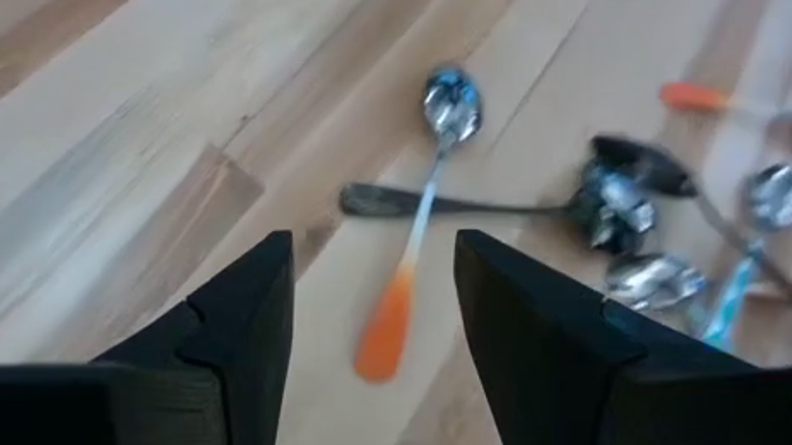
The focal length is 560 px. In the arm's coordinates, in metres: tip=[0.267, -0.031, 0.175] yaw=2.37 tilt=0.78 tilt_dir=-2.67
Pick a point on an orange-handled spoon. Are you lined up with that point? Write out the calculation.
Orange-handled spoon: pixel (419, 216)
Spot straight below the gripper: (235, 332)
Error right in the picture ≈ 0.099 m
Error up in the picture ≈ 0.064 m
Picture right, in the arm's axes = (cos(yaw), sin(yaw)) = (cos(2.37), sin(2.37)) = (-0.717, 0.697)
Picture up, in the arm's axes = (-sin(yaw), cos(yaw)) = (-0.697, -0.717)
Move = error right × picture right + error up × picture up = 0.099 × (-0.717, 0.697) + 0.064 × (-0.697, -0.717) = (-0.116, 0.023) m
New position = tip + move = (0.267, -0.031) + (-0.116, 0.023) = (0.151, -0.008) m
Length of the move = √((-0.116)² + 0.023²) = 0.118 m
Lined up (within 0.02 m)? 0.118 ≥ 0.02, so no
